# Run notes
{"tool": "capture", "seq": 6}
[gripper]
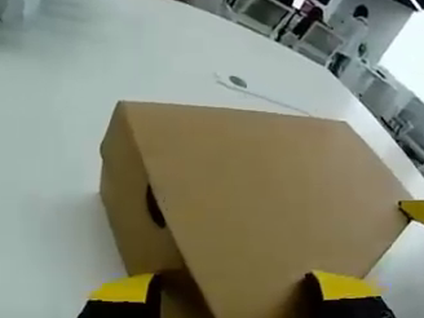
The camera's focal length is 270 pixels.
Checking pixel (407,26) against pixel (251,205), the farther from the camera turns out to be pixel (407,26).
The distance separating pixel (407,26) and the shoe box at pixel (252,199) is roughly 664 cm.
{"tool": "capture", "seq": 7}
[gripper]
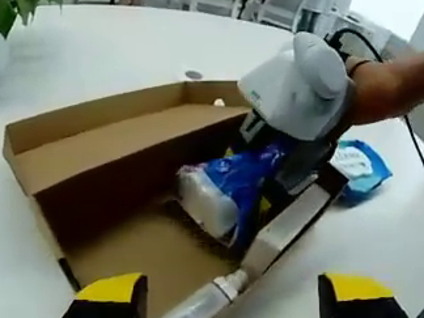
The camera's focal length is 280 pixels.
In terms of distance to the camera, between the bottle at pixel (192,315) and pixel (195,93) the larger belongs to pixel (195,93).
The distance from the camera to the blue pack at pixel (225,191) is 26 cm.
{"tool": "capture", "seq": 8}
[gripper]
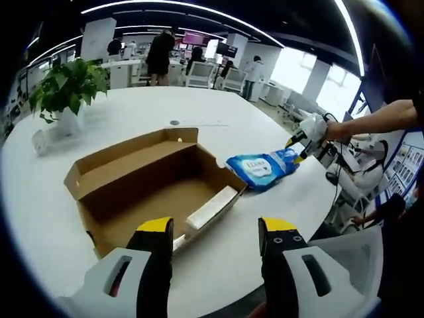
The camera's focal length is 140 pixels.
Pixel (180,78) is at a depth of 256 cm.
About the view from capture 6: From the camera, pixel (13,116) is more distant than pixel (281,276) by 11 cm.
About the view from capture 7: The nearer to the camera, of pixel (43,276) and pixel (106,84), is pixel (43,276).
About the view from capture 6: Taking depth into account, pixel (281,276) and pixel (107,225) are 14 cm apart.
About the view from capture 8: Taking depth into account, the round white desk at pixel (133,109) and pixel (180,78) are 249 cm apart.
